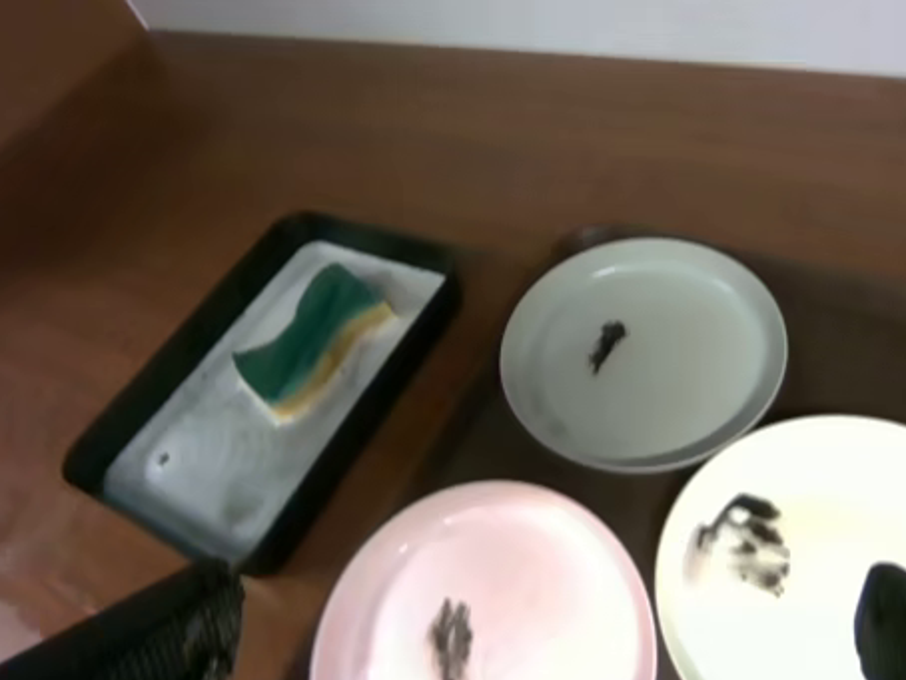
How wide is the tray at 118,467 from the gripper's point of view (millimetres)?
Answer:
About 280 mm across.
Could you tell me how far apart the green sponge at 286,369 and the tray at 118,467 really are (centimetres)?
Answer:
Close to 14.7 cm.
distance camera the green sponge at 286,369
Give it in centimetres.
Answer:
Depth: 46.7 cm.
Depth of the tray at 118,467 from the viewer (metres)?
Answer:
It's about 0.474 m away.
